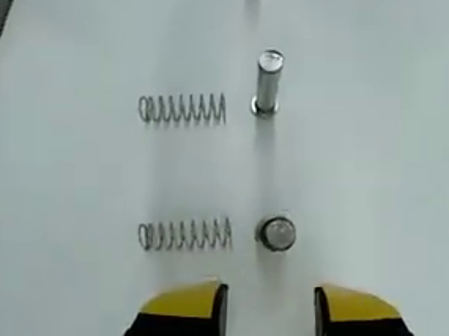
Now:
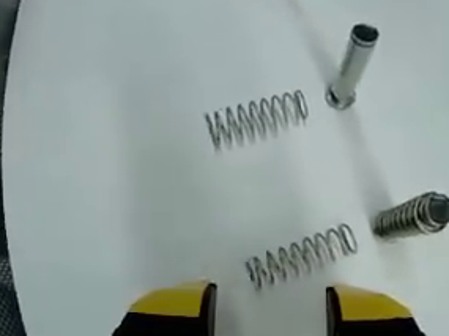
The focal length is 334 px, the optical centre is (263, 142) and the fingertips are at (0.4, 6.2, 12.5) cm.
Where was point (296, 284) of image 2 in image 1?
[179, 257]
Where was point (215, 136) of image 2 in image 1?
[145, 118]
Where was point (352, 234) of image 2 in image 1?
[229, 229]
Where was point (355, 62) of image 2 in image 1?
[265, 85]
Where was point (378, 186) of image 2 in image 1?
[275, 196]
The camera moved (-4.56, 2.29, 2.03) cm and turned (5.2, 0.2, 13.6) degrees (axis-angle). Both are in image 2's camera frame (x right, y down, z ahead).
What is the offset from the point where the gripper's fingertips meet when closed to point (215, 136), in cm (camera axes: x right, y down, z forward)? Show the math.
Same point in image 1: (145, 118)
Lens distortion: small
Without the rotation = (145, 118) rotated by (-5.2, -0.2, -13.6) degrees = (145, 177)
Shift in x = 145 - 215 = -70 px
Pixels from centre = 145 - 263 = -118 px
Depth = (focal length * move right - pixels from centre * move ahead) / shift = (334 * (-4.56) - (-118) * 2.03) / (-70) = (-1523.04 - (-239.54)) / (-70) = -1283.5 / (-70) = 18.3 cm
Right of the camera = (x - centre x) * depth / focal length = (215 - 263) * 18.3 / 334 = -2.6 cm
Down from the camera = (y - centre y) * depth / focal length = (136 - 142) * 18.3 / 334 = -0.3 cm
From the fingertips = (right, down, depth) - fingertips = (-2.6, -0.3, 18.3) - (0.4, 6.2, 12.5) = (-3.0, -6.5, 5.8) cm
Would closing now pinch that exact spot? no
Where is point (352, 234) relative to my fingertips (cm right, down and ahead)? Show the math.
Same point in image 1: (229, 229)
Lens distortion: small
Without the rotation = (229, 229) rotated by (-5.2, -0.2, -13.6) degrees = (253, 268)
Shift in x = 253 - 352 = -99 px
Pixels from centre = 253 - 263 = -10 px
Depth = (focal length * move right - pixels from centre * move ahead) / shift = (334 * (-4.56) - (-10) * 2.03) / (-99) = (-1523.04 - (-20.3)) / (-99) = -1502.74 / (-99) = 15.2 cm
Right of the camera ≈ 4.2 cm
Down from the camera ≈ 4.4 cm
From the fingertips = (right, down, depth) - fingertips = (4.2, 4.4, 15.2) - (0.4, 6.2, 12.5) = (3.8, -1.8, 2.7) cm
Would closing now pinch that exact spot? no
